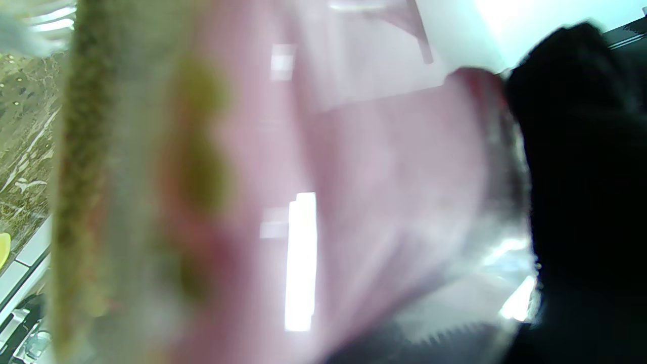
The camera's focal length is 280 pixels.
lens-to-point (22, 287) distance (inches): 18.0
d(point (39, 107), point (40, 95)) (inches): 0.5
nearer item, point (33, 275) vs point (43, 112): point (43, 112)
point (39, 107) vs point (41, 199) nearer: point (39, 107)
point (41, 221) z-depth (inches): 15.8
